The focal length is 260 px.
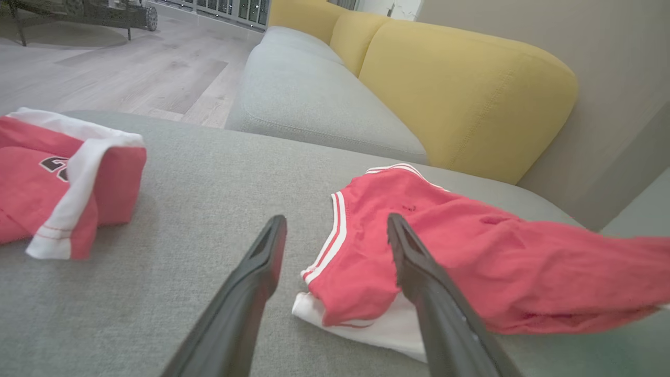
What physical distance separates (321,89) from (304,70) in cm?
22.2

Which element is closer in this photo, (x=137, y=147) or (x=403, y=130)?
(x=137, y=147)

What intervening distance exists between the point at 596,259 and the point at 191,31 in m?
3.654

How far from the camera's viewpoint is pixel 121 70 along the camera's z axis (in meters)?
1.379

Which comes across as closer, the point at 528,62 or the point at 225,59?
the point at 528,62

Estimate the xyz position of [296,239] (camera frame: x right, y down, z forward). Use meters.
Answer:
(-0.039, 0.039, 0.252)

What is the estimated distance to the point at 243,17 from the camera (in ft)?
10.816

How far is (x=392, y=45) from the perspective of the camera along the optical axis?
48.16 inches

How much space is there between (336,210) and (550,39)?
3.426 feet

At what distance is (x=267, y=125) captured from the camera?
0.584 meters

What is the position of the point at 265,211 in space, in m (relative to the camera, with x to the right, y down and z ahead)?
(-0.074, 0.013, 0.269)

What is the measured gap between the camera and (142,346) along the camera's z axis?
153 mm

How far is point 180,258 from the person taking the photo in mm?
202

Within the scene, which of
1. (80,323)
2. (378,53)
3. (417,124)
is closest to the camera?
(80,323)

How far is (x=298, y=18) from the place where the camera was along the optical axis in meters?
2.428

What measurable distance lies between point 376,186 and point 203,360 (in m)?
0.287

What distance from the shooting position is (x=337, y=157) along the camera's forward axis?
43.6 cm

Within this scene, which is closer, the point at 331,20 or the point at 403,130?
the point at 403,130

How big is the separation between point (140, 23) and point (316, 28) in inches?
62.53

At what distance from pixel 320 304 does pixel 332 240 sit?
2.66 inches

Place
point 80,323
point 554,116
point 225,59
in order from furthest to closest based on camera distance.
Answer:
point 225,59
point 554,116
point 80,323

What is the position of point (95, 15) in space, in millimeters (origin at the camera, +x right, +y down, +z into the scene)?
(-1944, -1495, 1928)

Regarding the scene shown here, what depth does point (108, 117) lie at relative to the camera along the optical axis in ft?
1.172
